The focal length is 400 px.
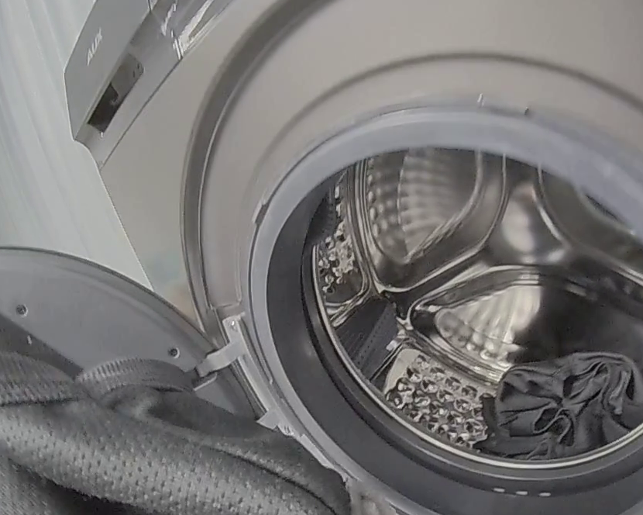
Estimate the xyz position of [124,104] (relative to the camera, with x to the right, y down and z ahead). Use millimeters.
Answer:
(-165, -129, 308)

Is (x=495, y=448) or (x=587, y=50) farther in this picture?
(x=495, y=448)

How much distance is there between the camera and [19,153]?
1.956 m

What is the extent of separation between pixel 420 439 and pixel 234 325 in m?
0.209

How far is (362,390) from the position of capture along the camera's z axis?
0.384m

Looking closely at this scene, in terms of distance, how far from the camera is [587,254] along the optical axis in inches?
15.77

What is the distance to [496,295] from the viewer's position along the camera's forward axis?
1.674ft

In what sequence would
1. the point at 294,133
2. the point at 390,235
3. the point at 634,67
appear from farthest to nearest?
1. the point at 390,235
2. the point at 294,133
3. the point at 634,67

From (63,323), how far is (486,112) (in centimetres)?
32.1

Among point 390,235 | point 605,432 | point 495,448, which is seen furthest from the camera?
point 390,235

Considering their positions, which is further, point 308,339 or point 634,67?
point 308,339

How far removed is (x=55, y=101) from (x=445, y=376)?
5.866 ft

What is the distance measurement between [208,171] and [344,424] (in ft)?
0.804

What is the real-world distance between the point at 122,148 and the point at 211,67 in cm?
15.3

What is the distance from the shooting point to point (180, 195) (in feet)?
1.026

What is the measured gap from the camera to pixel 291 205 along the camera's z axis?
24.3 centimetres

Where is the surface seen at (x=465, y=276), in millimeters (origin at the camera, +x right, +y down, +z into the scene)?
(193, 25, 519)

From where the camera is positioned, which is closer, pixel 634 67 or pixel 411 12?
pixel 634 67

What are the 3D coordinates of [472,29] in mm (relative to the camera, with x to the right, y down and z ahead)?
(63, -96, 149)

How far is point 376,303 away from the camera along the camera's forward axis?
590 millimetres

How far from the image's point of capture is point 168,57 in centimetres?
24.9

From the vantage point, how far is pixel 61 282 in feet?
0.938

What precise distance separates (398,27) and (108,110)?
0.281 m
